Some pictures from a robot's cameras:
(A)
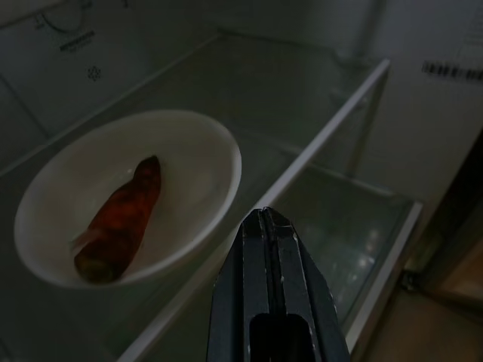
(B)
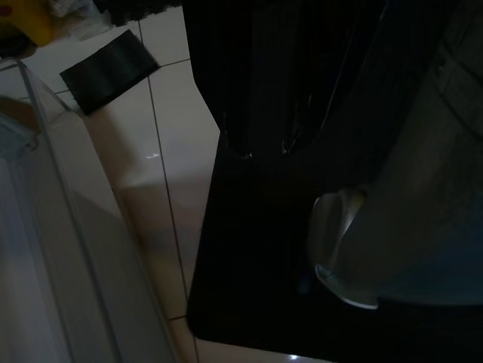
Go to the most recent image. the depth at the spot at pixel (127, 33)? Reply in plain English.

The distance between the lens and the spot at pixel (127, 33) is 23.8 in.

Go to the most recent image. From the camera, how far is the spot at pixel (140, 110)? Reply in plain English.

The depth of the spot at pixel (140, 110) is 24.0 in.

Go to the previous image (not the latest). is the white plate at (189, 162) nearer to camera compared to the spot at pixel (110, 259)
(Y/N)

N

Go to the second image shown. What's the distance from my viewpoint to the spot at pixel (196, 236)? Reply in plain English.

The depth of the spot at pixel (196, 236) is 25.6 in.

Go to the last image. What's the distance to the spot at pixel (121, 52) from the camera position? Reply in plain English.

The camera's distance to the spot at pixel (121, 52) comes out to 23.9 in.

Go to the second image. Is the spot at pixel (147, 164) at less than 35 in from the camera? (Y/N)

Y

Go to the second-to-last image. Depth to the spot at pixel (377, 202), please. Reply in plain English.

The estimated depth of the spot at pixel (377, 202) from the camera is 20.0 in.

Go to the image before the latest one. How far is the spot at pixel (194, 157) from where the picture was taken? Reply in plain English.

The spot at pixel (194, 157) has a depth from the camera of 10.0 in.

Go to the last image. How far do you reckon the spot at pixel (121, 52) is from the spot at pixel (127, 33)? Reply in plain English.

A straight line from the spot at pixel (121, 52) to the spot at pixel (127, 33) would be 1.5 in long.

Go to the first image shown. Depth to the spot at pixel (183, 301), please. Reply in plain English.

Looking through the camera, the spot at pixel (183, 301) is about 7.1 in away.

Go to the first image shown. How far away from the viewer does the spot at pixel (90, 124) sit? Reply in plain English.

The depth of the spot at pixel (90, 124) is 15.0 in.

